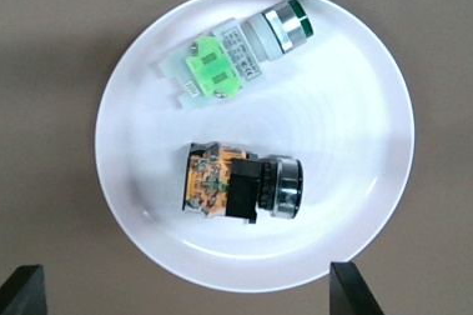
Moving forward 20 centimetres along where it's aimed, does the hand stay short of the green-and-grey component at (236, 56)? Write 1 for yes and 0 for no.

0

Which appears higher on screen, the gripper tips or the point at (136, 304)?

In the frame, the gripper tips appear higher than the point at (136, 304).

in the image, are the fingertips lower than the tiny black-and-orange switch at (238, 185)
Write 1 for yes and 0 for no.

1.

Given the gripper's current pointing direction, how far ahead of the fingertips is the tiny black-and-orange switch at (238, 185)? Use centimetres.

Approx. 10.9 centimetres.

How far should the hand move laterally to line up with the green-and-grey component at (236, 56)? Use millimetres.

Something like 21 millimetres right.

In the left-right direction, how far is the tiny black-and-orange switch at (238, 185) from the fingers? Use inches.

It comes to 0.9 inches right.

